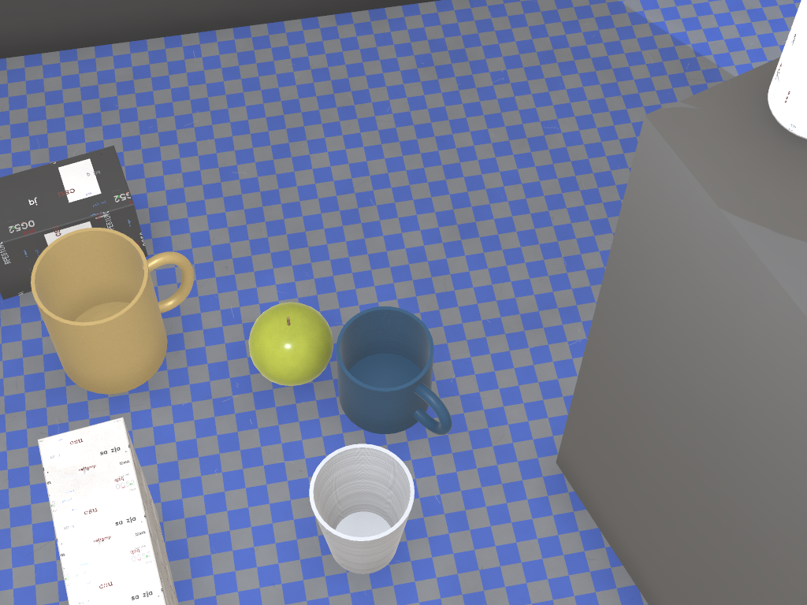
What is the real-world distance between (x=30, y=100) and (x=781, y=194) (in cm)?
83.1

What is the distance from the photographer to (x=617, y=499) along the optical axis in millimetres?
1041

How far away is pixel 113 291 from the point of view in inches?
46.95

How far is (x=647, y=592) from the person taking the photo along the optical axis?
3.496 ft

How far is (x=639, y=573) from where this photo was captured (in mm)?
1065

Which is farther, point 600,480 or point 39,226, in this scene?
point 39,226

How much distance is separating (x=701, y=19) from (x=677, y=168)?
2.299ft

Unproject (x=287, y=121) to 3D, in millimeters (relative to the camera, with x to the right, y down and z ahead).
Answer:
(-111, -173, 1318)

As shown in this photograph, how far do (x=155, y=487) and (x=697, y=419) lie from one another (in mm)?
474

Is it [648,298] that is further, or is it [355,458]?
[355,458]

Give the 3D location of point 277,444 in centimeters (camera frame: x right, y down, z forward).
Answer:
(-10.5, 11.8, 114.2)

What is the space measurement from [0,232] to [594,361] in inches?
20.21

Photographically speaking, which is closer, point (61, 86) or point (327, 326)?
point (327, 326)

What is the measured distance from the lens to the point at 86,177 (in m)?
1.18

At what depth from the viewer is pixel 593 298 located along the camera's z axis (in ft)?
4.00

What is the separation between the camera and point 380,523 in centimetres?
110.3

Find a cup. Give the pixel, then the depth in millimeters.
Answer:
[362, 505], 1100 millimeters

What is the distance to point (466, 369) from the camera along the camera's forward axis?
3.875 ft
